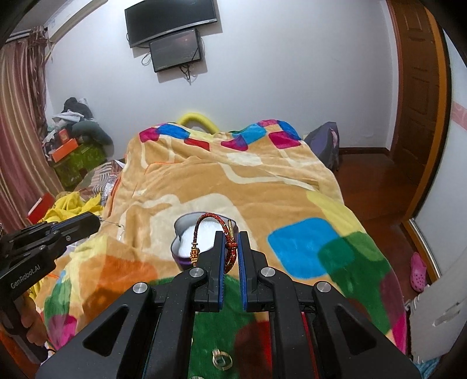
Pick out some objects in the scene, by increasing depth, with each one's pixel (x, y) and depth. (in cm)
- colorful patterned blanket: [261, 176]; 39.1 cm
- gray backpack: [323, 141]; 122.8 cm

